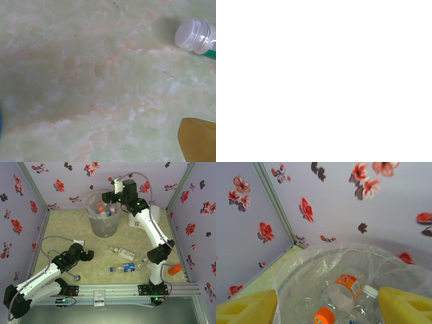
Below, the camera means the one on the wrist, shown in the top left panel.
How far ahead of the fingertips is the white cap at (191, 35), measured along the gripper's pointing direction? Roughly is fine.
148 mm
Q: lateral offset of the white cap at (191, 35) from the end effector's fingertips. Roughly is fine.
Right 131 mm
